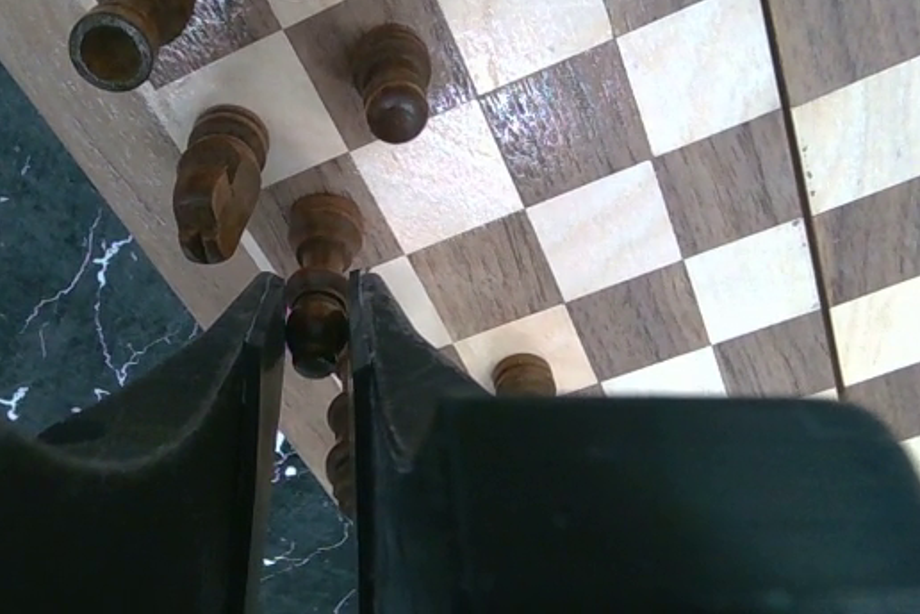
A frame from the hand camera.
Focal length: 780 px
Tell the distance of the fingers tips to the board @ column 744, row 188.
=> I'd put it at 101 mm.
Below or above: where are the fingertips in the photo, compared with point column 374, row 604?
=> In the photo, the fingertips are above point column 374, row 604.
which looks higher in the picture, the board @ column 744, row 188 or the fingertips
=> In the picture, the board @ column 744, row 188 appears higher than the fingertips.
